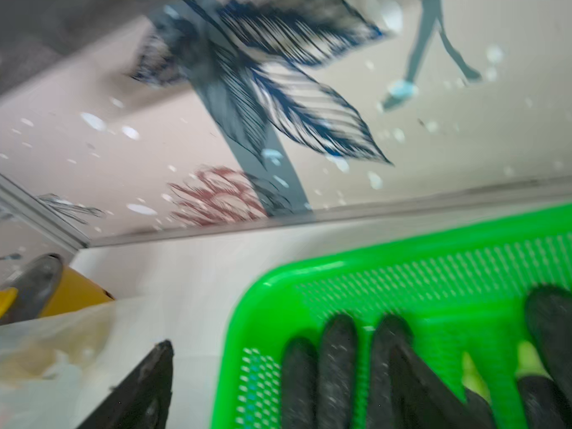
> What about the green basket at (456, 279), within 0.12 metres of the jaw tips?
No
